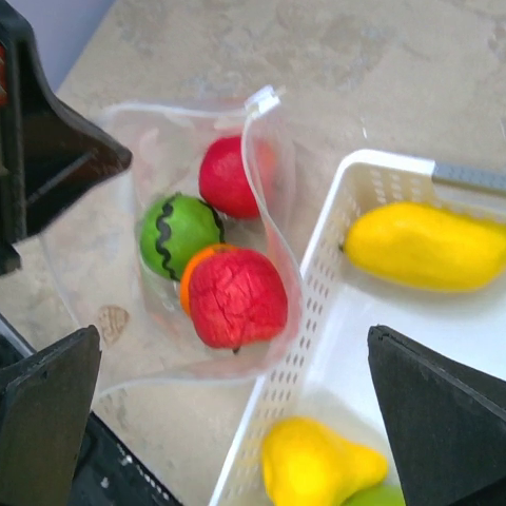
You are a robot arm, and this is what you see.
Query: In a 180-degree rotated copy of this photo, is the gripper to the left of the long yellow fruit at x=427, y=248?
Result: No.
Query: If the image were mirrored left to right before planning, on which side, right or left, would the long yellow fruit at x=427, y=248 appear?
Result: Left.
